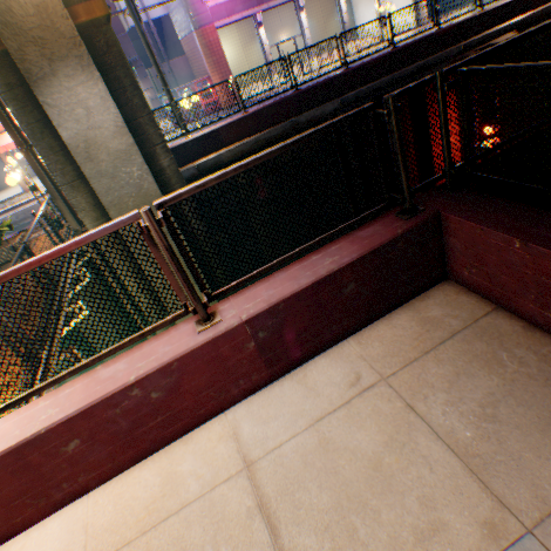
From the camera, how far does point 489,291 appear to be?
3.96 m

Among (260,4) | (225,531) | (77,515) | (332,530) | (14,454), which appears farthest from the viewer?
(260,4)

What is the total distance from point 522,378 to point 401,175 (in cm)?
218

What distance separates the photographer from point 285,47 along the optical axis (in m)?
29.4

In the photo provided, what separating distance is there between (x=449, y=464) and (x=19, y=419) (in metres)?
3.72

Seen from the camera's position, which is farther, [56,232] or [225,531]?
[56,232]

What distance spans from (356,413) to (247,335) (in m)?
1.24

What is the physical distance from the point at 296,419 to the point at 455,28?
1765 centimetres

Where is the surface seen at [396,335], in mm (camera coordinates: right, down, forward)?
(1306, 639, 4088)

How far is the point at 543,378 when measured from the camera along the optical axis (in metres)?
3.22

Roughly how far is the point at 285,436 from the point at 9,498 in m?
2.52

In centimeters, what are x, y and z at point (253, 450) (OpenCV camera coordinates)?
(-20, 161, 356)

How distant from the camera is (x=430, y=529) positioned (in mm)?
2667

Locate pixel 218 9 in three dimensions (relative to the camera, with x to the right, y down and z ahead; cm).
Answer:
(-321, -1500, 2030)

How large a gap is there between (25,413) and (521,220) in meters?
4.92

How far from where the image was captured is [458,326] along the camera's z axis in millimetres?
3924

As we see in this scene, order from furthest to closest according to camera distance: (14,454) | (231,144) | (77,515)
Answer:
1. (231,144)
2. (77,515)
3. (14,454)

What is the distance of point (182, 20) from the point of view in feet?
71.1

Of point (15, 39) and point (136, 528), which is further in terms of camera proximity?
point (15, 39)

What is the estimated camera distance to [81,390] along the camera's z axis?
140 inches

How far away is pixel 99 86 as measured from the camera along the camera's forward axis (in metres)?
8.80

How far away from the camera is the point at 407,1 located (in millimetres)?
25006

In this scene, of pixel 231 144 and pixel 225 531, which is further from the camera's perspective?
pixel 231 144
